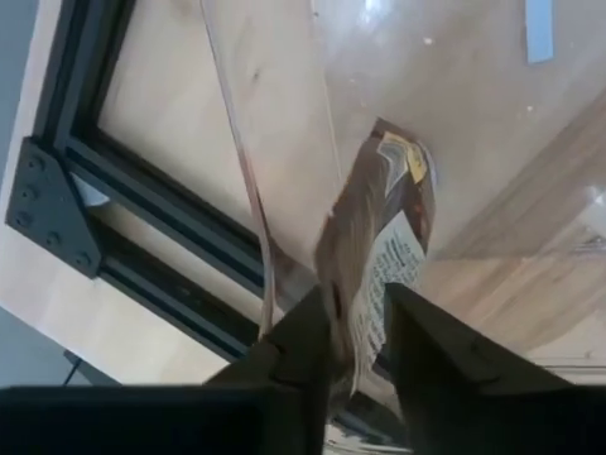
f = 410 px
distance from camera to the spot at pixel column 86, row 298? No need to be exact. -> Maybe 0.30 meters.
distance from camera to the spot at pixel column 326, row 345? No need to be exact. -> Maybe 0.08 meters.
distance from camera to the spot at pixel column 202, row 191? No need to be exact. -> Maybe 0.23 meters.
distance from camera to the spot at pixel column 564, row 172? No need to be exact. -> Maybe 0.17 meters.
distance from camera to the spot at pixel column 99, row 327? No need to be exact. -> Maybe 0.31 meters.
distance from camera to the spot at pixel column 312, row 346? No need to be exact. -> Maybe 0.07 meters.
